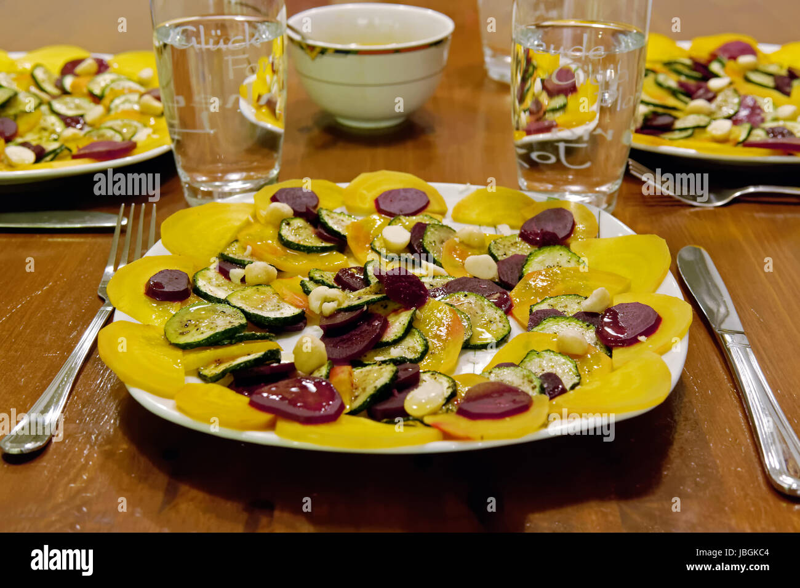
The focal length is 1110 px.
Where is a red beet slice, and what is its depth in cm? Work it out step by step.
Location: (300, 400)
Edge pixels: (250, 396), (343, 403)
Size in the image = √((343 − 250)² + (403 − 396)²) = 93 px
Actual size ≈ 3.9 cm
Distance from the camera = focal length × actual size / size in the image = 1110 × 3.9 / 93 = 46.5 cm
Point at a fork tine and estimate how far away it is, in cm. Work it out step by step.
Location: (127, 238)
Edge pixels: (120, 267), (133, 204)
Size in the image = √((133 − 120)² + (267 − 204)²) = 64 px
Actual size ≈ 3.7 cm
Distance from the camera = focal length × actual size / size in the image = 1110 × 3.7 / 64 = 64.2 cm
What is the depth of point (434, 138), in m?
0.833
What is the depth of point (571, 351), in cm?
50.4
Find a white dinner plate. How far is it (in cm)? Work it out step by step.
Location: (466, 358)
Edge pixels: (146, 406), (682, 298)
Size in the image = √((682 − 146)² + (406 − 298)²) = 547 px
Actual size ≈ 24.4 cm
Distance from the camera = focal length × actual size / size in the image = 1110 × 24.4 / 547 = 49.5 cm
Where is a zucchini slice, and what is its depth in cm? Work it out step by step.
Location: (237, 364)
Edge pixels: (197, 375), (280, 352)
Size in the image = √((280 − 197)² + (375 − 352)²) = 86 px
Actual size ≈ 3.8 cm
Distance from the camera = focal length × actual size / size in the image = 1110 × 3.8 / 86 = 49.0 cm
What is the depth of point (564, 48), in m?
0.659
